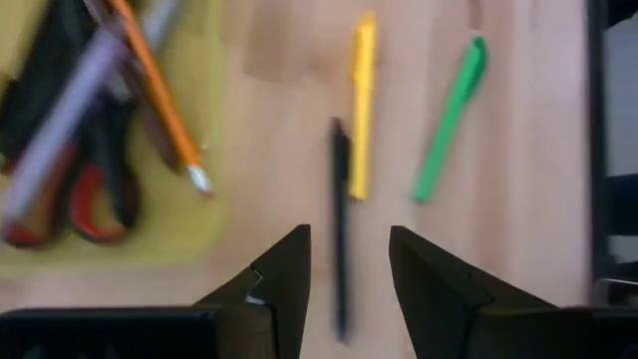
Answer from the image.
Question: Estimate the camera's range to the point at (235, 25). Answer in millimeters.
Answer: It's roughly 225 mm from the lens.

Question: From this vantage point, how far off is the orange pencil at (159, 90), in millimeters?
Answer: Somewhere near 196 mm.

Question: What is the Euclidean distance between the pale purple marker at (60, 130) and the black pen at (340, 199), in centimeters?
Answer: Looks like 16.5 cm.

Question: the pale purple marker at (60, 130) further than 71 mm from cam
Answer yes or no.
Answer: yes

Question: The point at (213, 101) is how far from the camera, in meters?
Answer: The point at (213, 101) sits about 0.213 m away.

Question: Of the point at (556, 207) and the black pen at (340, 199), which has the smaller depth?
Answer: Should be the black pen at (340, 199).

